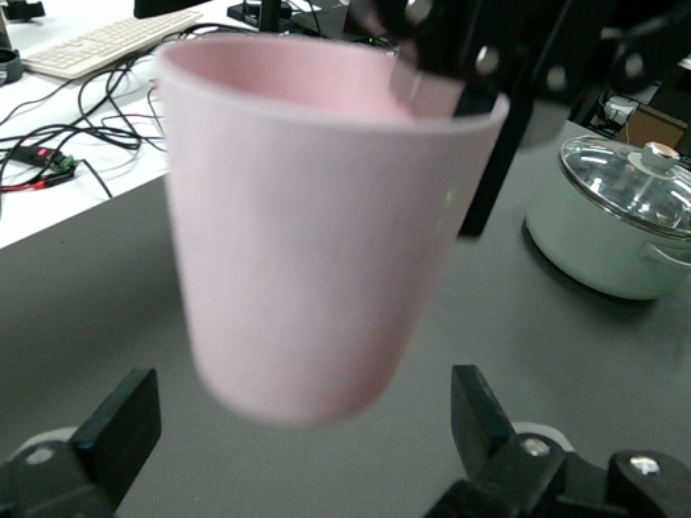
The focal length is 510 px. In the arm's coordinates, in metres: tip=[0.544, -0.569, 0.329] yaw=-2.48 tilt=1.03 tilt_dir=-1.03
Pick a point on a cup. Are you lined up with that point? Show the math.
Cup: pixel (323, 228)
Spot straight below the gripper: (307, 400)
Gap right in the image ≈ -0.006 m (measured in the arm's xy plane; from this camera angle, the point appears right of the landing spot)
Gap up in the image ≈ 0.000 m
Image right, in the arm's axes = (cos(yaw), sin(yaw)) = (cos(-2.48), sin(-2.48)) = (-0.789, -0.614)
Image up, in the arm's axes = (-sin(yaw), cos(yaw)) = (0.614, -0.789)
Move = gap right × image right + gap up × image up = -0.006 × (-0.789, -0.614) + 0.000 × (0.614, -0.789) = (0.005, 0.004) m
New position = tip + move = (0.544, -0.569) + (0.005, 0.004) = (0.549, -0.565) m
Distance to move = √(0.005² + 0.004²) = 0.006 m
Lined up (within 0.02 m)? 0.006 < 0.02, so yes
